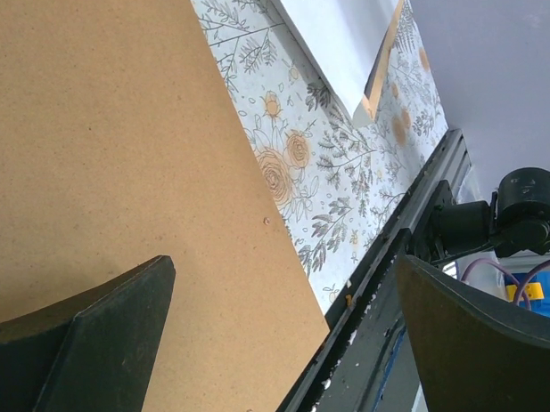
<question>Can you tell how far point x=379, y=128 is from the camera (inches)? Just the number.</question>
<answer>16.4</answer>
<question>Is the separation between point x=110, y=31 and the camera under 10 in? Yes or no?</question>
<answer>Yes.</answer>
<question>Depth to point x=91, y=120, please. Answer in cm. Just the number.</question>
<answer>17.1</answer>
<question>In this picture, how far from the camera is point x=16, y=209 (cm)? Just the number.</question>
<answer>14.4</answer>
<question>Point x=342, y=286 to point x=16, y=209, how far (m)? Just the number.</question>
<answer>0.230</answer>
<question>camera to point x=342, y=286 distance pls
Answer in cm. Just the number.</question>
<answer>30.6</answer>
